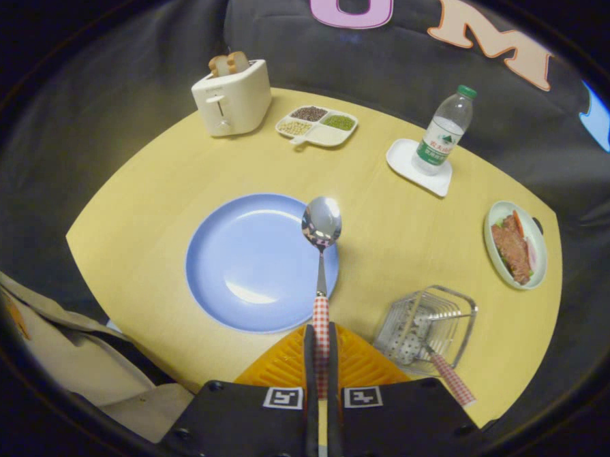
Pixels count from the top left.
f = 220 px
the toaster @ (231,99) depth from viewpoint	340 millimeters.
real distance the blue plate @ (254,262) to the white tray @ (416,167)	347 millimeters.
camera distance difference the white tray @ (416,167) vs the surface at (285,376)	299 millimeters.
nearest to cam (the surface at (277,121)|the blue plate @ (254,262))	The blue plate @ (254,262).
